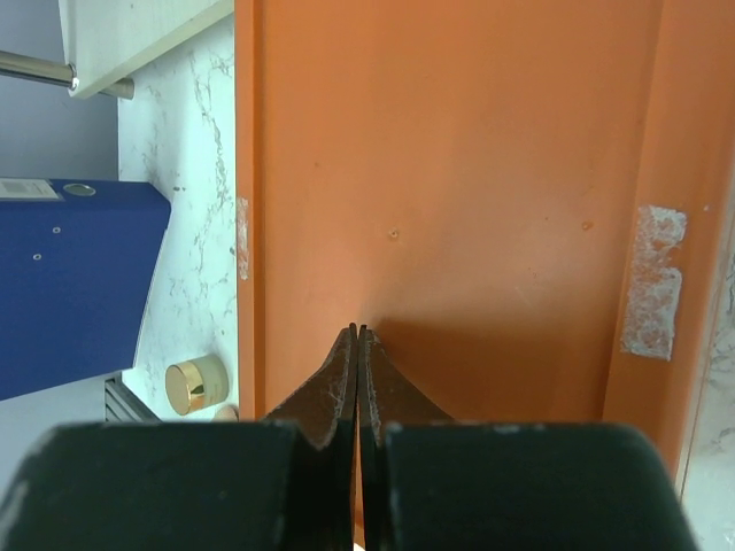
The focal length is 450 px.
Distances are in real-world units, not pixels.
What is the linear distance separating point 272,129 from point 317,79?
0.03m

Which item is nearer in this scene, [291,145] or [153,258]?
[291,145]

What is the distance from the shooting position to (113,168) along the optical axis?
63.0cm

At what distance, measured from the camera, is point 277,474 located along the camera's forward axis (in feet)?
0.11

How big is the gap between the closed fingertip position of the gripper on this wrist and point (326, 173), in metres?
0.06

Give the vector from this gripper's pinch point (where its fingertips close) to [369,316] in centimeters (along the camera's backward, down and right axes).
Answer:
(-0.3, -0.7, 0.3)

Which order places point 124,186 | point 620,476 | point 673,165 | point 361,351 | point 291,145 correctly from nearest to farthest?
1. point 620,476
2. point 673,165
3. point 361,351
4. point 291,145
5. point 124,186

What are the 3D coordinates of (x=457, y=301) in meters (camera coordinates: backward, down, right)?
(-0.130, 0.007, 0.027)

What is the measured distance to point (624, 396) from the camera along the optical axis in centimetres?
9.9

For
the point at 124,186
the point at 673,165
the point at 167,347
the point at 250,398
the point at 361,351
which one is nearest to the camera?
the point at 673,165

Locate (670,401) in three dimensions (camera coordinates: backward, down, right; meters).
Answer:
(-0.094, 0.026, 0.064)

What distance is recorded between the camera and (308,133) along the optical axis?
0.16 m

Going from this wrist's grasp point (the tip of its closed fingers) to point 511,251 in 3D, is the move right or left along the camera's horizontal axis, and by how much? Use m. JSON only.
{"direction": "right", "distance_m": 0.040}

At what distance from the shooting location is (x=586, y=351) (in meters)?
0.11

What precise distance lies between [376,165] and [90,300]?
0.52m

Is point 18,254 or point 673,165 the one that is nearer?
point 673,165

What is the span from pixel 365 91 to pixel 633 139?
3.15 inches

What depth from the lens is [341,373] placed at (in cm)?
10.3

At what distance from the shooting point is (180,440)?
3.3cm

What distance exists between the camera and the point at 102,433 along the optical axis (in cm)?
3.4

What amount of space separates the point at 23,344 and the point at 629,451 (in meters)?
0.64

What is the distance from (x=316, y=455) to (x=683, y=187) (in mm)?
88

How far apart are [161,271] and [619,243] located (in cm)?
56.6

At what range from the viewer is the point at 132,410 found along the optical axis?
69.2cm

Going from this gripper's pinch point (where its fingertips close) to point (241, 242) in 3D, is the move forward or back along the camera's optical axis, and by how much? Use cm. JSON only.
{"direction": "forward", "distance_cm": 3.8}

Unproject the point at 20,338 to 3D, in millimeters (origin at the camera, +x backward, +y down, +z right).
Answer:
(-503, 70, -391)

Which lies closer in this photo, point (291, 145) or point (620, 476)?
point (620, 476)
